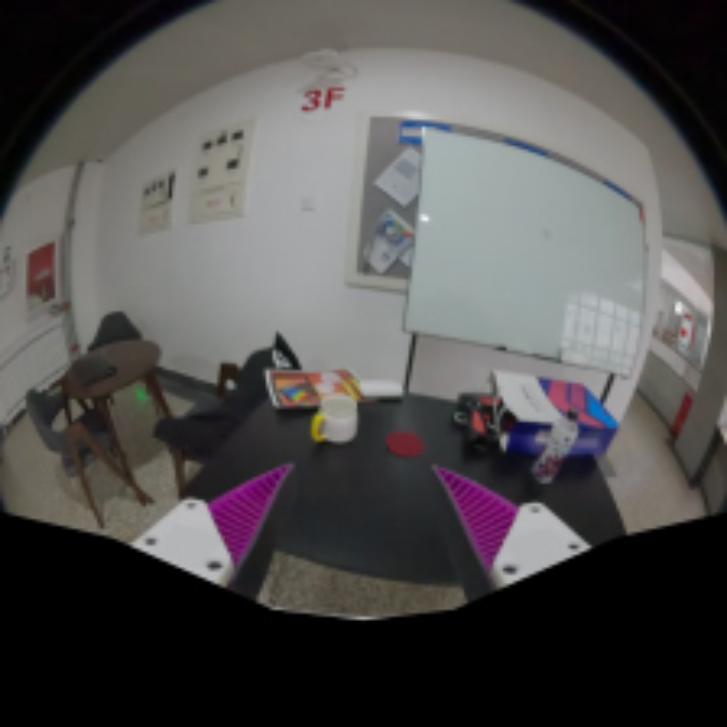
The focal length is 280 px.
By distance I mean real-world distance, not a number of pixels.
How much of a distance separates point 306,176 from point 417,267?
0.924m

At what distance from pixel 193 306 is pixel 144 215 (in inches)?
42.91

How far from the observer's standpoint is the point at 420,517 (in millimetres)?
460

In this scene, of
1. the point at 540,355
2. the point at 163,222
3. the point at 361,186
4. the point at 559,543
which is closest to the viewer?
the point at 559,543

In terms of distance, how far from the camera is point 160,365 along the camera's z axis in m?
2.193

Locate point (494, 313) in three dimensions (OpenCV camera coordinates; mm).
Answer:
(512, -193, 1019)

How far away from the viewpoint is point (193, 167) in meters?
1.400

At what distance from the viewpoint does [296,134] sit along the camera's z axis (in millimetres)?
1235

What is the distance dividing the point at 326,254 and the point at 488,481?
1384 millimetres

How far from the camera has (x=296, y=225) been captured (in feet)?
4.817

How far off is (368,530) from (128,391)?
109.63 inches

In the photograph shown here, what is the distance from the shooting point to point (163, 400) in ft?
4.613

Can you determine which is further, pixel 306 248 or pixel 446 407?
pixel 306 248

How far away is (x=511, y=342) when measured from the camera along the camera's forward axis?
1.036 m

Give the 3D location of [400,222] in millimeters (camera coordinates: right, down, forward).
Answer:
(190, -725, 1335)

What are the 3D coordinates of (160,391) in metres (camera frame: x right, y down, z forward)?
(-1.222, 0.171, 1.376)

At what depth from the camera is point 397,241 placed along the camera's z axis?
1.382 meters

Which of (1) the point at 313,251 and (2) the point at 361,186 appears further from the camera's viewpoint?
(1) the point at 313,251

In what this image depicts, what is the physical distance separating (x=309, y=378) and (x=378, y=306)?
0.787 meters

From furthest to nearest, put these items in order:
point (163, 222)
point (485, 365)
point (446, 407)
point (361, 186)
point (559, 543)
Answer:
1. point (163, 222)
2. point (485, 365)
3. point (361, 186)
4. point (446, 407)
5. point (559, 543)

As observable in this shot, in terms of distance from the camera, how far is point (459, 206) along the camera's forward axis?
0.932 metres

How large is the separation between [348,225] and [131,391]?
2.458 m

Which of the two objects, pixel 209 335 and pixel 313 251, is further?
pixel 209 335
